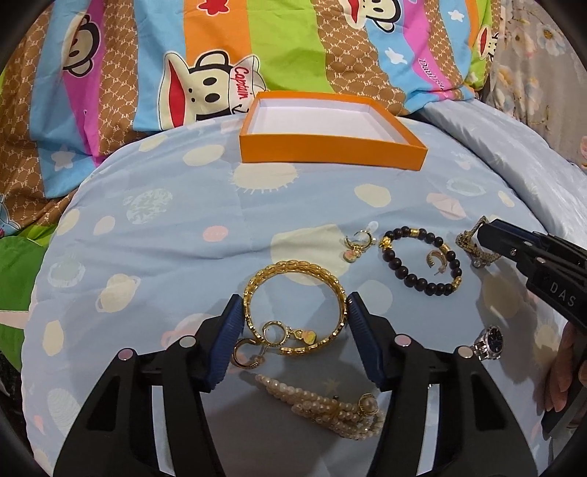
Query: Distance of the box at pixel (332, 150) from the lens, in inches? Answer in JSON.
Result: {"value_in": 8.4}
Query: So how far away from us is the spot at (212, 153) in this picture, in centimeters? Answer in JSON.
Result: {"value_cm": 23.4}
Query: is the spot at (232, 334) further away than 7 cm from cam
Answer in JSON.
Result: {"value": true}
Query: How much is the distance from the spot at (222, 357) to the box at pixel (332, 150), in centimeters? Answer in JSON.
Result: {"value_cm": 20.4}
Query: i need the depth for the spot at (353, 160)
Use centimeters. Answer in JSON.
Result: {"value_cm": 22.1}
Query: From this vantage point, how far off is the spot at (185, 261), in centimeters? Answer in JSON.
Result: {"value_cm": 14.4}
